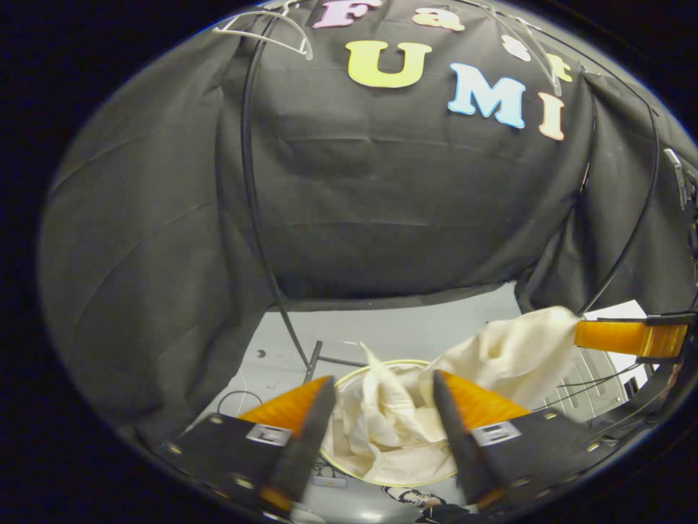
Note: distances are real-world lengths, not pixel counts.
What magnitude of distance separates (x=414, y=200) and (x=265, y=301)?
95.6cm

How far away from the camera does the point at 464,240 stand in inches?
36.71

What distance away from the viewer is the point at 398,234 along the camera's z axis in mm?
932

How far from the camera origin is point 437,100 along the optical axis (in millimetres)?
586

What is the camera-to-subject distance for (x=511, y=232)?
89.1cm

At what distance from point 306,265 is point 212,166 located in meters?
0.658

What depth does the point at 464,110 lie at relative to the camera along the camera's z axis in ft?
1.935

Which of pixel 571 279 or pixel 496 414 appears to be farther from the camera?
pixel 571 279

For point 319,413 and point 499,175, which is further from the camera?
point 499,175

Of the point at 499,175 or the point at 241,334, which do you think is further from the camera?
the point at 241,334

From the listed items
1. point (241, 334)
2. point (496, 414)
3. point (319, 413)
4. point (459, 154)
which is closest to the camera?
point (496, 414)

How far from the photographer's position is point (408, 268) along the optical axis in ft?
3.417

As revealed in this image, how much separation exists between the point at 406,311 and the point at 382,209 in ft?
1.906

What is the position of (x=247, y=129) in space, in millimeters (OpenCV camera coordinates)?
(-200, -278, 338)

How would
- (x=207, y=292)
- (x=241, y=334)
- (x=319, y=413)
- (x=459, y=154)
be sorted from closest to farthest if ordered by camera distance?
(x=319, y=413) → (x=459, y=154) → (x=207, y=292) → (x=241, y=334)

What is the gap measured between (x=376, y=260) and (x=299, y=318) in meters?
0.524

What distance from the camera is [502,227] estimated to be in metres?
0.877

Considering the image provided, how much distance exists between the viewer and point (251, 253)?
1049 mm

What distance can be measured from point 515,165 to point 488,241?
0.420m

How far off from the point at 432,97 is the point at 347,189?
0.511 meters

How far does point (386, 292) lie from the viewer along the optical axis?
1.139 metres

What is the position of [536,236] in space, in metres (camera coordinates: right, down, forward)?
(0.906, -0.153, 0.861)

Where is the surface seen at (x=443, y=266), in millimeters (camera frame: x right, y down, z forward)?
(443, 20, 1024)
